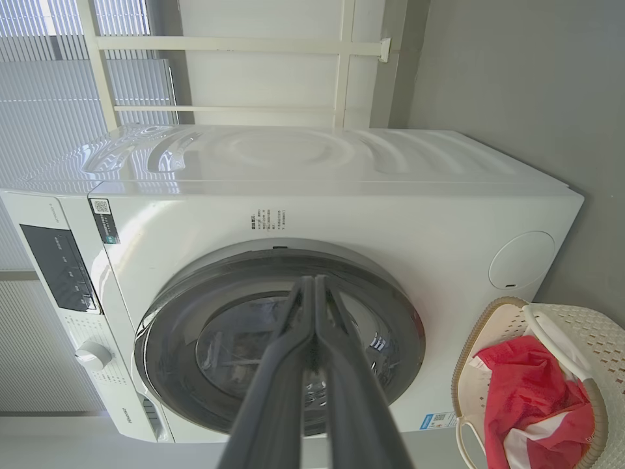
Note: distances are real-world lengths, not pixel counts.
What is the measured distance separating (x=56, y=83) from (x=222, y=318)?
1.024 m

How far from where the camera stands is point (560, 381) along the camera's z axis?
40.6cm

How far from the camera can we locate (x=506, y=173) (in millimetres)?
468

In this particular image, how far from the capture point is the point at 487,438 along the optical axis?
0.438 meters

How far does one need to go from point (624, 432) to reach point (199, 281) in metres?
0.458

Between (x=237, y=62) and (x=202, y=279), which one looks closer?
(x=202, y=279)

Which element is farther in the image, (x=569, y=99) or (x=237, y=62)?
(x=237, y=62)

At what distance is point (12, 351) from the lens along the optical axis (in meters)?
1.483

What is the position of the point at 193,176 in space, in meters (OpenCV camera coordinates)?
(-0.157, -0.078, 0.418)

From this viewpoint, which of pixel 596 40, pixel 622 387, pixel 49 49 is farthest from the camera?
pixel 49 49

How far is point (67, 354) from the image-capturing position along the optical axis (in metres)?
1.516

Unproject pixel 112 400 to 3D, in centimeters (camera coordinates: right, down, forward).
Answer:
(-37.0, 30.8, 57.7)

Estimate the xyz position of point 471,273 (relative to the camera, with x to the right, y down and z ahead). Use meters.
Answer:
(0.232, 0.057, 0.467)

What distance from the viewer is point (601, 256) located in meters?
0.420

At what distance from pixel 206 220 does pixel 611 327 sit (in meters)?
0.507

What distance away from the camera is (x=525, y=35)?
1.785 feet

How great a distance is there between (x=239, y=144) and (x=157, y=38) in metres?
0.510

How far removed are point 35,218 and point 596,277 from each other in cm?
73.8

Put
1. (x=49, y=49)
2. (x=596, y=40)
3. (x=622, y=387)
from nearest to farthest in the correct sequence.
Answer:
1. (x=622, y=387)
2. (x=596, y=40)
3. (x=49, y=49)

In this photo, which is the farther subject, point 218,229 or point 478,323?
point 478,323

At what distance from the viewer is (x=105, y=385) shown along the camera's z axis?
55.5cm

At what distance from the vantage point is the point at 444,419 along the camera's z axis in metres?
0.700

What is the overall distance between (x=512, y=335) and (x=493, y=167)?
0.837 ft
